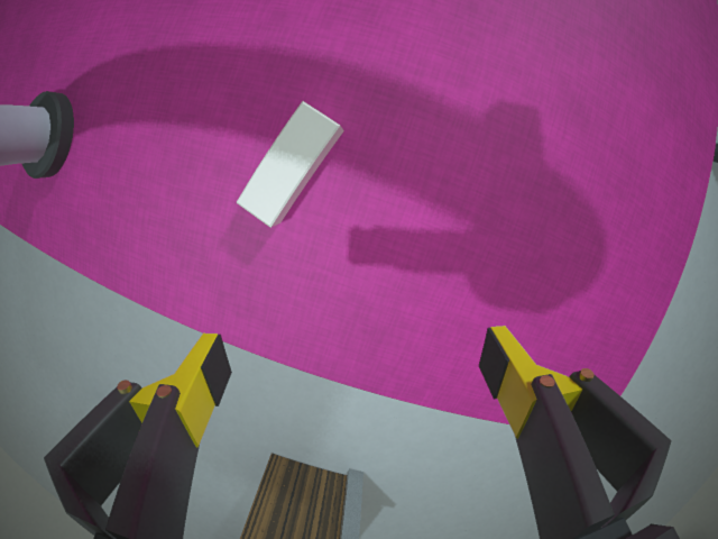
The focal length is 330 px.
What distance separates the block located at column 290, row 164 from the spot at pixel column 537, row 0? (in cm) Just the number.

23.4

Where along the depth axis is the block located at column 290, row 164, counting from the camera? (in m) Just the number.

0.194

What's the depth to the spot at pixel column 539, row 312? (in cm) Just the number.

23.7

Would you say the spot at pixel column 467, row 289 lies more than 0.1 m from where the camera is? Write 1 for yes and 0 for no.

1

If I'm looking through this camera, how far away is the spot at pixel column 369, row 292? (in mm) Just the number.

239

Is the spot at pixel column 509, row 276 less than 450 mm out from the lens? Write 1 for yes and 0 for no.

1

